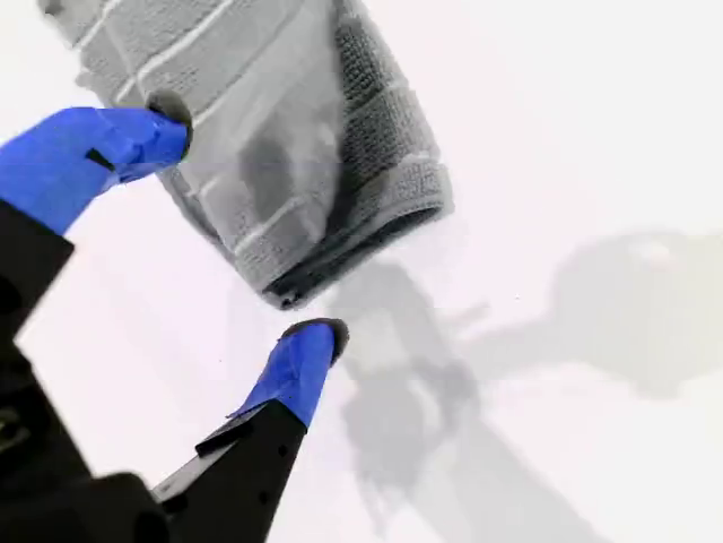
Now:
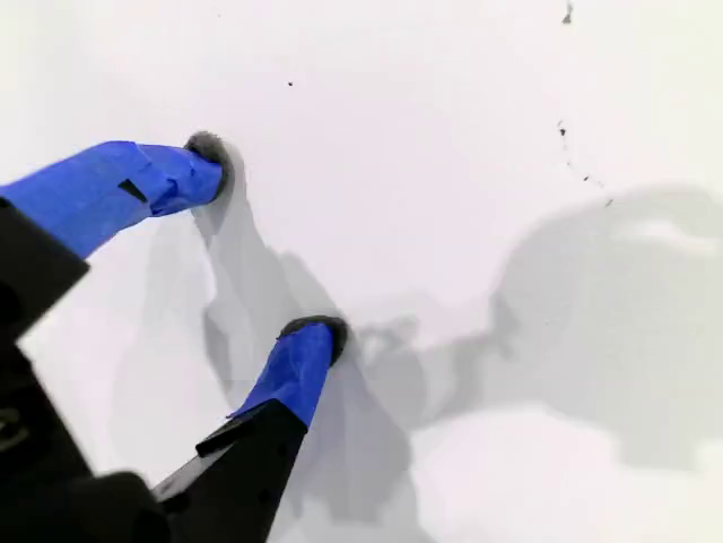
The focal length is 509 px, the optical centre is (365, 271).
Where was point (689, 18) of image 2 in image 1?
out of view
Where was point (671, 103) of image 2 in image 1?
out of view
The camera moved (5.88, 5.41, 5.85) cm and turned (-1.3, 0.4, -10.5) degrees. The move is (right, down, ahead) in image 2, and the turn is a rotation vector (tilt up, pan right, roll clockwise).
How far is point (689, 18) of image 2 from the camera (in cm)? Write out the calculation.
Match in image 1: out of view, so can't triangulate
Estimated depth: about 9.3 cm
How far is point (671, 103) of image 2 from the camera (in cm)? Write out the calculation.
Match in image 1: out of view, so can't triangulate
Estimated depth: about 9.8 cm
